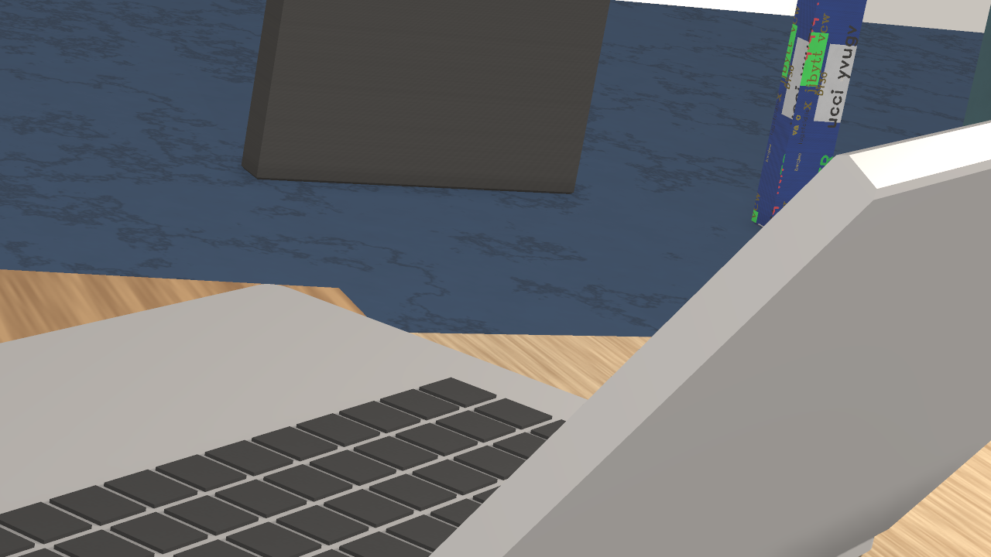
[request] Is pixel (395, 449) or pixel (775, 160) the nearer one?
[reply] Pixel (395, 449) is closer.
[request] What's the as-the-crow-flies distance from pixel (879, 26) to pixel (244, 316)? Roughly is fine.
[reply] About 5568 mm.
[request] Give the depth of pixel (145, 312) relative to the camera. Roughly is fine.
[reply] Pixel (145, 312) sits about 758 mm away.
[request] Please report the distance between the lens and pixel (159, 213). Roughly is fine.
[reply] It's roughly 3545 mm from the lens.
[request] Check whether the distance from the camera to pixel (903, 473) exceeds 310 mm.
[reply] Yes
[request] distance camera pixel (879, 26)
Roughly is fine.
[reply] Roughly 6214 mm from the viewpoint.
